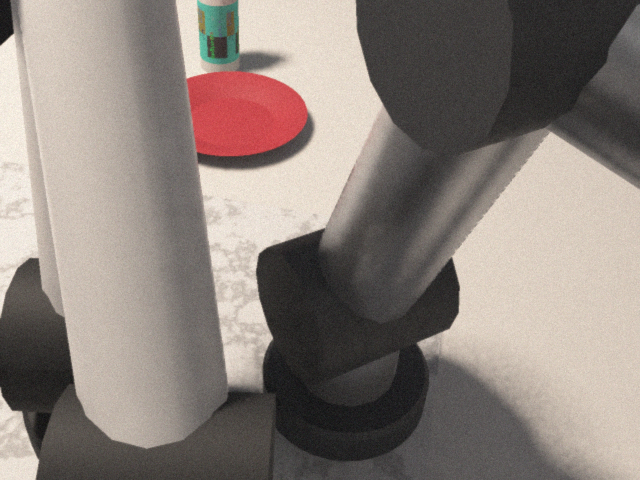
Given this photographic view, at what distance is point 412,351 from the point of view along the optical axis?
0.622m

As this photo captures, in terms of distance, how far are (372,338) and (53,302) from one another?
0.208 m

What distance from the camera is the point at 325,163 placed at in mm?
867

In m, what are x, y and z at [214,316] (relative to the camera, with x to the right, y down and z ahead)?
(-0.058, 0.042, 0.423)

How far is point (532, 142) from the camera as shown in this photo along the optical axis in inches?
13.57

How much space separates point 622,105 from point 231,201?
1.830 ft

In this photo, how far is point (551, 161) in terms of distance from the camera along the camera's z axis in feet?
2.930

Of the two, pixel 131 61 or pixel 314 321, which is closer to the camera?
pixel 131 61

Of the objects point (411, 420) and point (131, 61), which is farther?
point (411, 420)

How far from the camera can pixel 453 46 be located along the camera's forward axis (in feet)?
0.929

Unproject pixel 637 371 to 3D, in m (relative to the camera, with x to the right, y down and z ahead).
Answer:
(0.274, 0.114, 0.667)

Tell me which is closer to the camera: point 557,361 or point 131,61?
point 131,61

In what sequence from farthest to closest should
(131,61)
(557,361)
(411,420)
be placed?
(557,361) > (411,420) > (131,61)

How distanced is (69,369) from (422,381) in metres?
0.264

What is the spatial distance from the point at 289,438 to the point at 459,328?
0.196 meters

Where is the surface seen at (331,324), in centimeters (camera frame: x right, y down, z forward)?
(0.7, 5.4, 48.9)

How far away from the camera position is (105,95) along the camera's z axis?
1.253ft

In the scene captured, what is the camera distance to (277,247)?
520 mm

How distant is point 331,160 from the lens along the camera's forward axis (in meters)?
0.871

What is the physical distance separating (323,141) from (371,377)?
401 millimetres

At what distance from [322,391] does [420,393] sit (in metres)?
0.077

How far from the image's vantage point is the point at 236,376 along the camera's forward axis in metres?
0.638

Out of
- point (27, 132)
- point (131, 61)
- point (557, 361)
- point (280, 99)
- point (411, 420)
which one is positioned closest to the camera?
point (131, 61)
